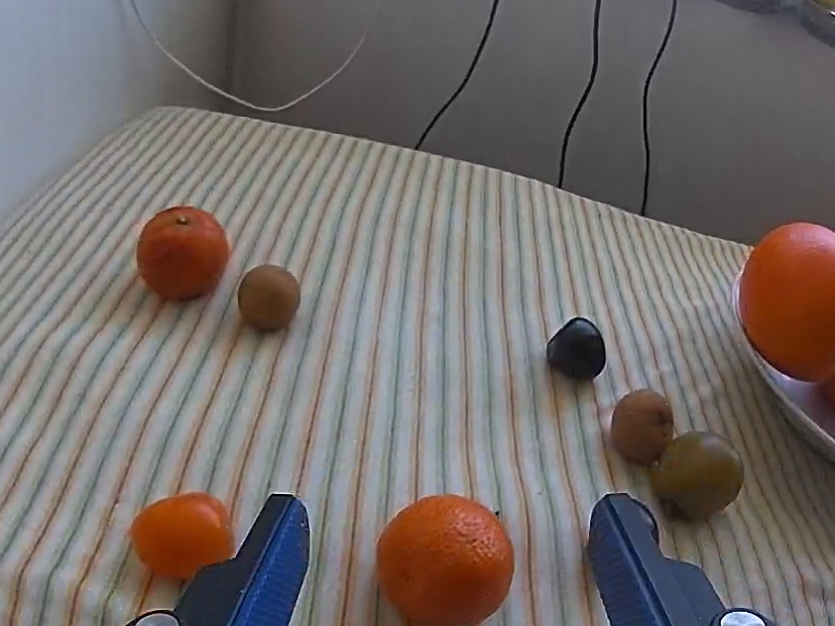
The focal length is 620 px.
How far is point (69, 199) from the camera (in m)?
0.266
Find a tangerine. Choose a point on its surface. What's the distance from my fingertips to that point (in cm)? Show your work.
Where the fingertips would meet: pixel (448, 507), depth: about 13.1 cm
Tangerine: pixel (446, 561), depth: about 14.8 cm
Ahead = object depth - fingertip depth = 14.8 - 13.1 = 1.7 cm
Right of the fingertips: about -0.1 cm
Down from the fingertips: about 1.9 cm
Distance = sqrt(ahead^2 + right^2 + down^2) = sqrt(1.7^2 + (-0.1)^2 + 1.9^2) = 2.6 cm
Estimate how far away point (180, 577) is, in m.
0.148
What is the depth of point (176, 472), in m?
0.178
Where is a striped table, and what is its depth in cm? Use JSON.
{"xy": [361, 302], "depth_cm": 26.2}
